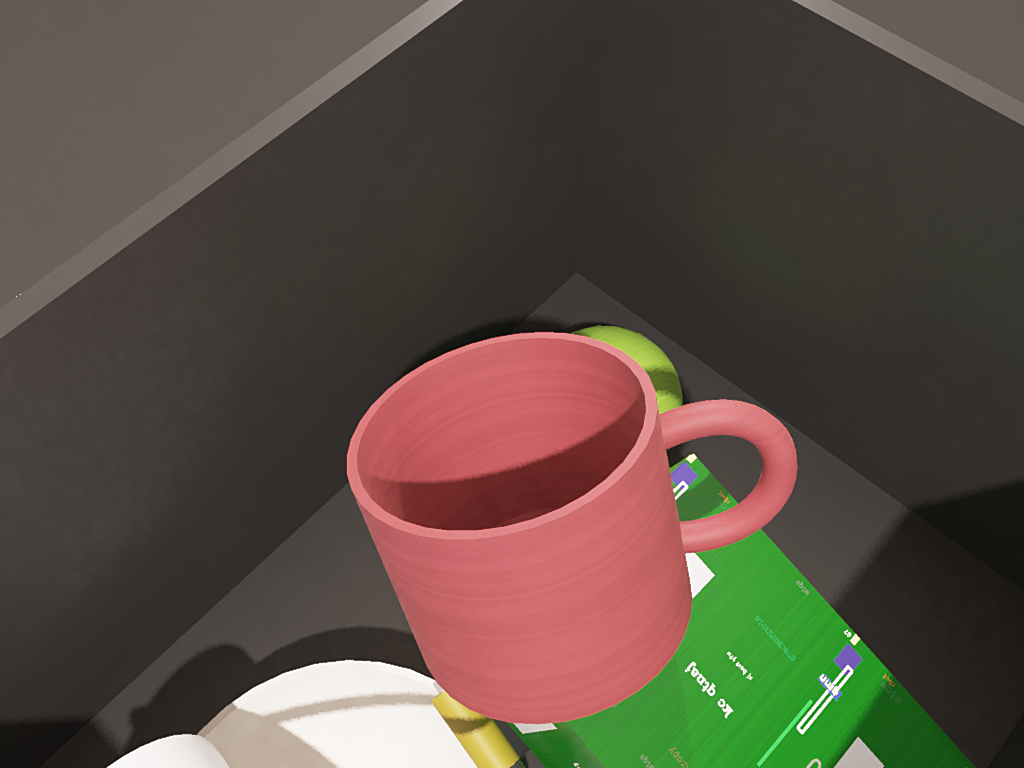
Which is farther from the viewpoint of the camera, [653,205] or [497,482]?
[653,205]

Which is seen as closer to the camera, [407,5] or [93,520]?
[93,520]

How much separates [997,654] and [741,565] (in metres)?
0.16

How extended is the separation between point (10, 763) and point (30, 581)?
0.11 m

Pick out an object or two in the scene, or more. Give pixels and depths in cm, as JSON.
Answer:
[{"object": "mug", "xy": [567, 570], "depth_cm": 27.0}]

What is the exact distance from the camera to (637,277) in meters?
0.51

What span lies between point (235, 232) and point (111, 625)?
17.6cm

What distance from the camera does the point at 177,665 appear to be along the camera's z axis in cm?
45.0

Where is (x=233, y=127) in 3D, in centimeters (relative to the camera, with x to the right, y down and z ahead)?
(-16.1, -14.9, 61.2)

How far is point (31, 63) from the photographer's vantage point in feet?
2.10

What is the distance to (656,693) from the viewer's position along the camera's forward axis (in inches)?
13.54

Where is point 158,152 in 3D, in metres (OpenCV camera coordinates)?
(-0.202, -0.132, 0.603)

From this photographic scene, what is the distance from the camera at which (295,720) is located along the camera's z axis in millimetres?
415

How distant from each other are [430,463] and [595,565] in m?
0.09

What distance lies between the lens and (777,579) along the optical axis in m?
0.37

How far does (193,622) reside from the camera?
457 mm

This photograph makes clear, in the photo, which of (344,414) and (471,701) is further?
(344,414)

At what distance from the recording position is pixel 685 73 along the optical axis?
0.40 m
